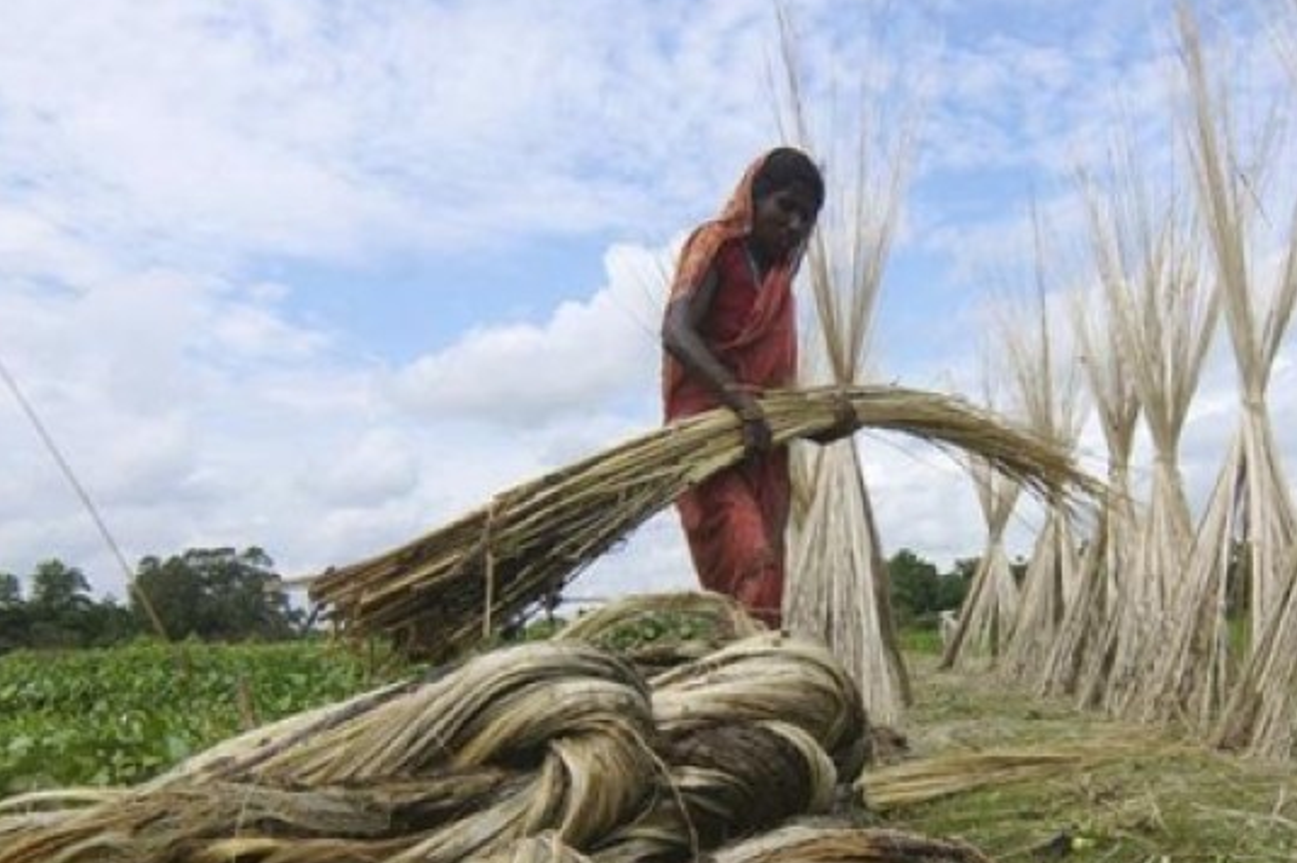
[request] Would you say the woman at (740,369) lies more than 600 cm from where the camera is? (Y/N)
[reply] N
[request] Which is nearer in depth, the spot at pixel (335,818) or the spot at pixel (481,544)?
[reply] the spot at pixel (335,818)
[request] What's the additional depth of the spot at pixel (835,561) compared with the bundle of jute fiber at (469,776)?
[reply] 367 cm
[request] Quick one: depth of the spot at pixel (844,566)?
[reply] 515 cm
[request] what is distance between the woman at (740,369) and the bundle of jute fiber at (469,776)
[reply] 215 cm
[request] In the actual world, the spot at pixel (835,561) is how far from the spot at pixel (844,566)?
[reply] 4 cm
